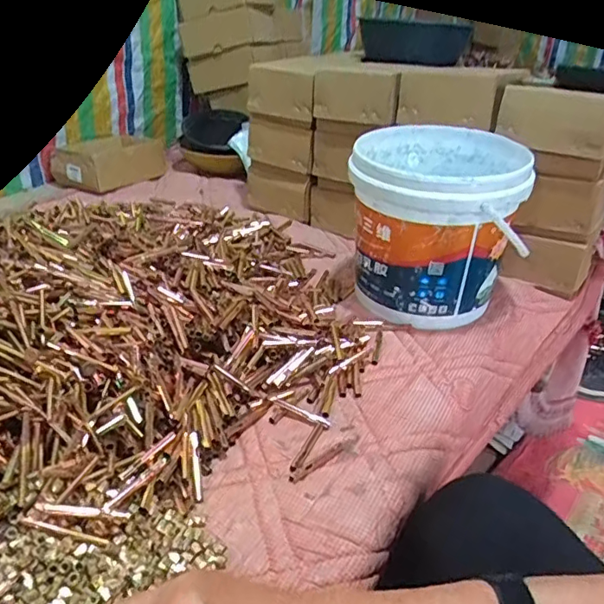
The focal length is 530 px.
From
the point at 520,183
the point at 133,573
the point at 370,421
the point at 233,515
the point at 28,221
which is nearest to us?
the point at 133,573

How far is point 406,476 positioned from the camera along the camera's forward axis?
46.5 cm

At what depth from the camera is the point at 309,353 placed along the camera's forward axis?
56.9cm

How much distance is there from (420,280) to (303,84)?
37.7 cm

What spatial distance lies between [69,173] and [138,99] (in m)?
0.25

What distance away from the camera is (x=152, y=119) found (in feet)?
3.97

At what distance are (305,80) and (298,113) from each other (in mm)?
52

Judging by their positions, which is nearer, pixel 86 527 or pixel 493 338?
pixel 86 527

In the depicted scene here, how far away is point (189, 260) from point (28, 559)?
15.19 inches

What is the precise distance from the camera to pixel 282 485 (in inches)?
17.79

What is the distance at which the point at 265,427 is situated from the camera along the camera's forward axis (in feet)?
1.66

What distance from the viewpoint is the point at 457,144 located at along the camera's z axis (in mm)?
706

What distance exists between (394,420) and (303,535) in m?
0.15

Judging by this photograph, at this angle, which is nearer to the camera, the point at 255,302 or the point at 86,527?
the point at 86,527

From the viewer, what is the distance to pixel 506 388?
2.193ft

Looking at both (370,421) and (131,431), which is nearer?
(131,431)

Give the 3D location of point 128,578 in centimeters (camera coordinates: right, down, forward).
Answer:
(-11.7, 18.6, 36.0)

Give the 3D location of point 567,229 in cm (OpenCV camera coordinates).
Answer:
(35.7, -9.7, 71.8)

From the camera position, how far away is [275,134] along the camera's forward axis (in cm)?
85.1

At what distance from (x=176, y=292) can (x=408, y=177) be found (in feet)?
0.96

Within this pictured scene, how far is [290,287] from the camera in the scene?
0.72m

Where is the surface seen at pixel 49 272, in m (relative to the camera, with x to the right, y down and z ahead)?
(-0.275, -0.033, 0.583)

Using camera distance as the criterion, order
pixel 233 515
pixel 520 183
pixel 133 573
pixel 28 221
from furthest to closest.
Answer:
pixel 28 221
pixel 520 183
pixel 233 515
pixel 133 573
